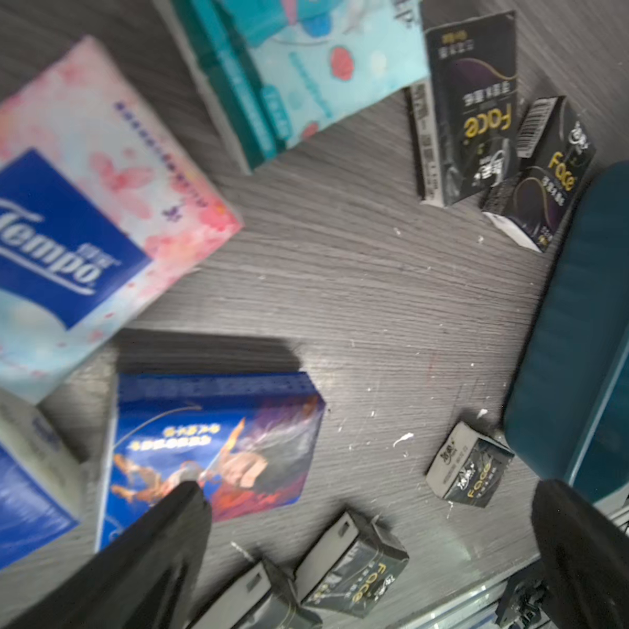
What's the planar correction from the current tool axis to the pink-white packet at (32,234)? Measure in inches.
3.0 inches to the left and 2.5 inches up.
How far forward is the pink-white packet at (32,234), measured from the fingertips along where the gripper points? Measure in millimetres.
Approx. 17 millimetres.
